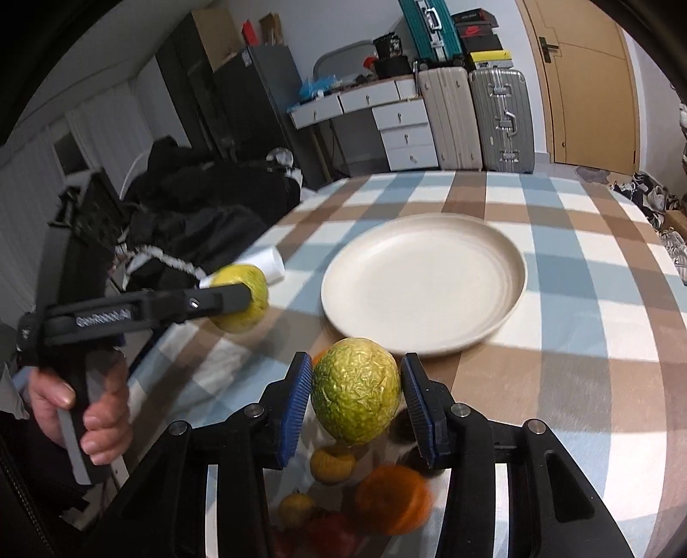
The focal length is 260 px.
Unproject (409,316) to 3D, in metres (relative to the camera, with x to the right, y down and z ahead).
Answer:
(0.048, 0.017, 0.231)

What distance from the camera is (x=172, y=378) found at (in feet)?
0.86

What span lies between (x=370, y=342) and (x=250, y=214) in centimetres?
62.9

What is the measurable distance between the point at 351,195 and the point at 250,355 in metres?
0.38

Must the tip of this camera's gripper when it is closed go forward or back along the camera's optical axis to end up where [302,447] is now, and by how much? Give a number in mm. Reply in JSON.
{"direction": "forward", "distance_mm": 40}

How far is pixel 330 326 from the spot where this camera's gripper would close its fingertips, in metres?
0.13

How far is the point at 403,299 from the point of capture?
0.814 ft

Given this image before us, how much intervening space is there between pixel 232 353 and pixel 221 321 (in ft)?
0.38

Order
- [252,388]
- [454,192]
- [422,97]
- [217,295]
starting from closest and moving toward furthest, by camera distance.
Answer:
[217,295]
[252,388]
[454,192]
[422,97]

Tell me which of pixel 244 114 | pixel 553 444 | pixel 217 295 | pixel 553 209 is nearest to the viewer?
pixel 553 444

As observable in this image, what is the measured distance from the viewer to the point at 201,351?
28.6 centimetres

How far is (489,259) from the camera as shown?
24.5cm

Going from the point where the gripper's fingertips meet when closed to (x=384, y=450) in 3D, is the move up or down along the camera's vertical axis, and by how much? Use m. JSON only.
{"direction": "down", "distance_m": 0.065}

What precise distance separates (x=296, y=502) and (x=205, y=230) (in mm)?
674

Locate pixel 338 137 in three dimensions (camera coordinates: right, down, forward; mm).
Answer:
(-152, -1411, 2023)

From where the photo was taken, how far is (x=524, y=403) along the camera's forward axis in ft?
0.47

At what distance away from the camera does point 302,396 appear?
0.10 metres

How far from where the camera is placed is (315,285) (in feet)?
1.02

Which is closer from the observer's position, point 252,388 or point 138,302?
point 138,302

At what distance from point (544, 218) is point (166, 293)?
16.04 inches

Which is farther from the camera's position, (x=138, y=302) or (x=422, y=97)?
(x=422, y=97)

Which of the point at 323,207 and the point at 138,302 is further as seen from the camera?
the point at 323,207

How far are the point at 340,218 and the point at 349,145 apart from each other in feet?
6.63

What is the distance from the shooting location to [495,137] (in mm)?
1193

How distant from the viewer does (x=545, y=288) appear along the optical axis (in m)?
0.20

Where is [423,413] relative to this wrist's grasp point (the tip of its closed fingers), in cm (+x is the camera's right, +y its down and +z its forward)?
(2.1, 0.1, -5.2)

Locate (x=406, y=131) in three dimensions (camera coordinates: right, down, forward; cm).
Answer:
(32.5, -106.5, 142.8)
